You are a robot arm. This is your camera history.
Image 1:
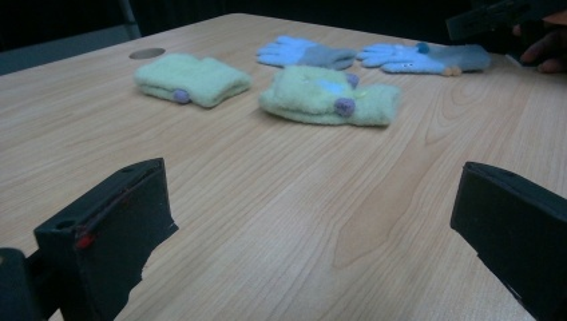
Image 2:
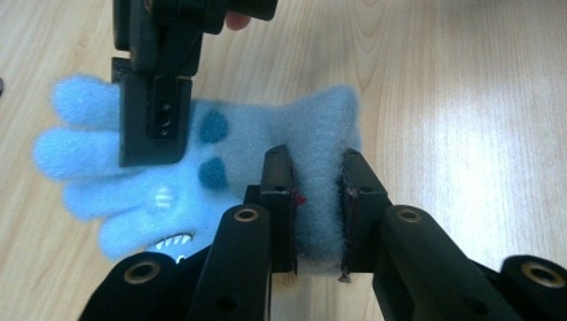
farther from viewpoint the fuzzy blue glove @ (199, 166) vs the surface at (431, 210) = the surface at (431, 210)
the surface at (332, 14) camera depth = 0.228 meters
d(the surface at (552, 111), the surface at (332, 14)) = 0.159 meters
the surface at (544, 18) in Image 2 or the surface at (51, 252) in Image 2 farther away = the surface at (51, 252) in Image 2
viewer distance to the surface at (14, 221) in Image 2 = 0.239 meters
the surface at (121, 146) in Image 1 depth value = 0.230 meters
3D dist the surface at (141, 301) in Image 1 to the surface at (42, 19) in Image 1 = 1.819 meters
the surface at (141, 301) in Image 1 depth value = 0.130 meters
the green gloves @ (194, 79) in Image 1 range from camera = 0.285 meters
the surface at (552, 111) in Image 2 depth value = 0.167 meters
